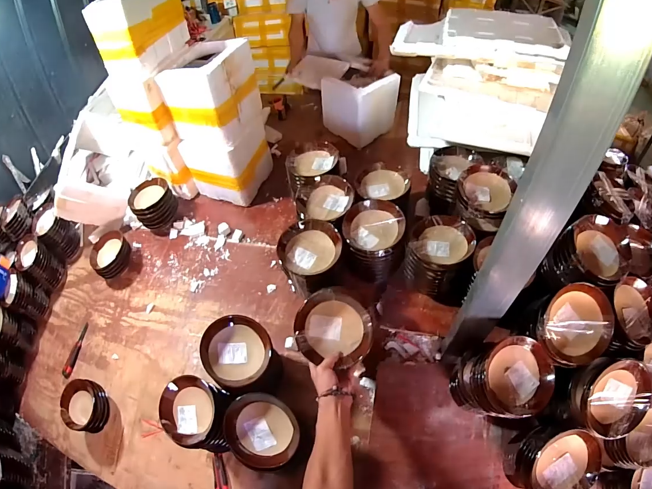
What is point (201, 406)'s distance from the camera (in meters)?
0.727

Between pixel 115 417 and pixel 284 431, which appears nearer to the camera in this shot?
pixel 284 431

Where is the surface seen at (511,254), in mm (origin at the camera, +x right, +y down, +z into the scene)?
(290, 17, 499)

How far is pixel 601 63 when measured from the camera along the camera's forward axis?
0.226 meters

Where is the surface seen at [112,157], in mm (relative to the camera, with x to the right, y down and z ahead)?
(-1026, -390, 1397)

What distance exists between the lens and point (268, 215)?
1.236 meters

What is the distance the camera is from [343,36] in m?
1.531

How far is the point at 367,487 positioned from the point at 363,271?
55.6cm

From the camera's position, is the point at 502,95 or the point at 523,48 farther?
the point at 502,95

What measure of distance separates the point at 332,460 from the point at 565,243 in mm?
640

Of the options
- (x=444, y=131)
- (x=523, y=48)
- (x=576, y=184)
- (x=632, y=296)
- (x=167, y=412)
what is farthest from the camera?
(x=444, y=131)

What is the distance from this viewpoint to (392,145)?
1.392 meters

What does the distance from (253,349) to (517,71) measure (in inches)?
40.95

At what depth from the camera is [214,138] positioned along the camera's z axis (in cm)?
101.4

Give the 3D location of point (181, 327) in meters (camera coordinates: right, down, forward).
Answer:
(-0.467, 0.257, 1.029)

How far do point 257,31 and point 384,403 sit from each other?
88.86 inches

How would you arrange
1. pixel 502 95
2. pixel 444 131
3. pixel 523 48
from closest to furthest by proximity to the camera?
pixel 523 48, pixel 502 95, pixel 444 131

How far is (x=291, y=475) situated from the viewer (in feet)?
2.628

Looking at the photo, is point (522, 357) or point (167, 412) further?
point (167, 412)

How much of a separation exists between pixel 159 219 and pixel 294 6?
3.686ft

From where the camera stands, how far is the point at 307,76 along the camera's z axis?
1489mm

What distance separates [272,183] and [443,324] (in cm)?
79.6

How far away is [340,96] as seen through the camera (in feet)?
4.011
